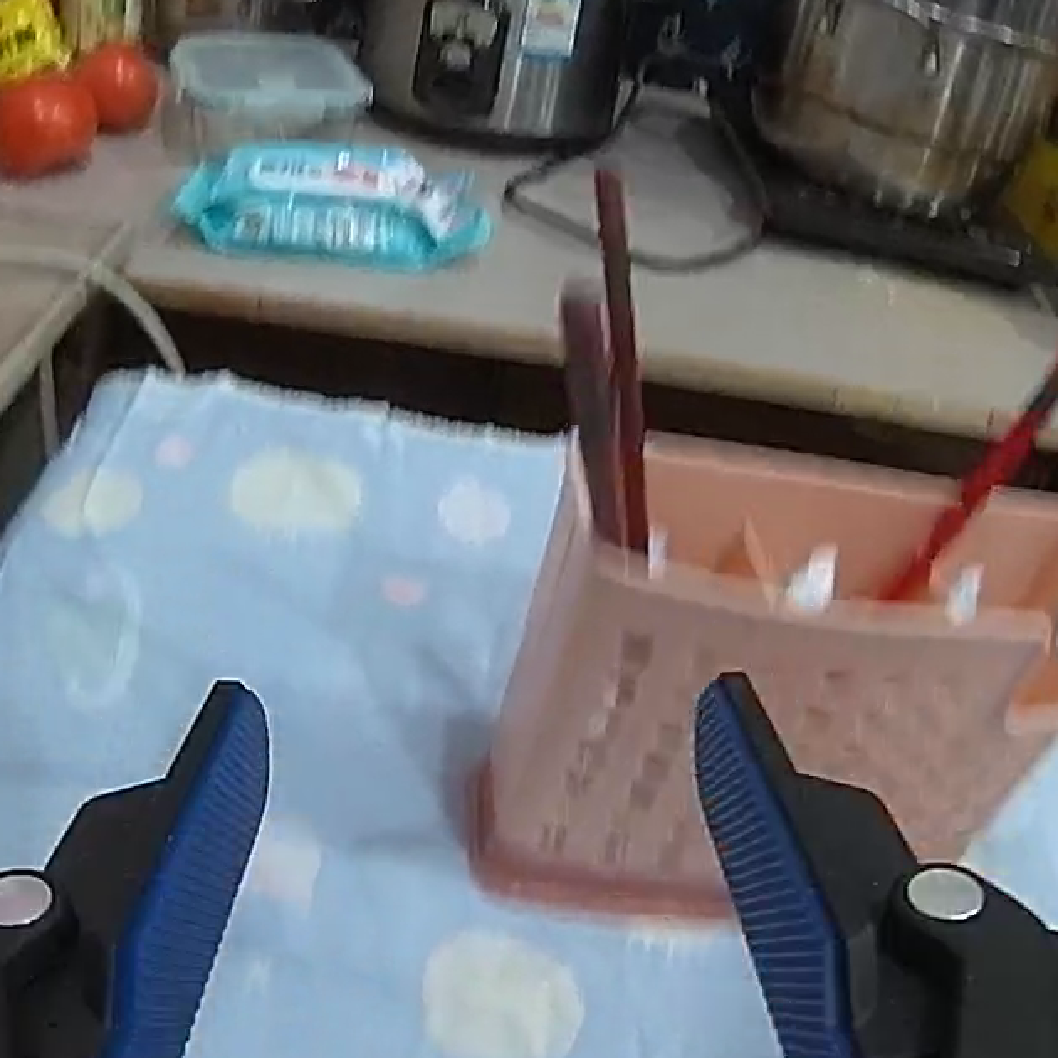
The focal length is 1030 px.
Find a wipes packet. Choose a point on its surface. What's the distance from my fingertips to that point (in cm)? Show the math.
Where the fingertips would meet: at (474, 695), depth ≈ 13.1 cm
Wipes packet: at (328, 195), depth ≈ 63.1 cm
Forward = object depth - fingertip depth = 63.1 - 13.1 = 50.0 cm
Right of the fingertips ≈ -9.2 cm
Down from the fingertips ≈ -17.9 cm
Straight-line distance = √(forward² + right² + down²) = √(50.0² + (-9.2)² + (-17.9)²) = 53.9 cm
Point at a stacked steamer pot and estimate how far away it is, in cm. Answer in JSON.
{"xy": [937, 10], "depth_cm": 68.0}
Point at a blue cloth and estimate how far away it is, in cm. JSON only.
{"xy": [308, 1018], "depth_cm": 26.1}
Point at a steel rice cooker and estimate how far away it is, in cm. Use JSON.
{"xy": [504, 19], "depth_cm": 78.4}
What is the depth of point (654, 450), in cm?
28.8
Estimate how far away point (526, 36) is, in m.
0.793
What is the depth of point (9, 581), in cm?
38.6
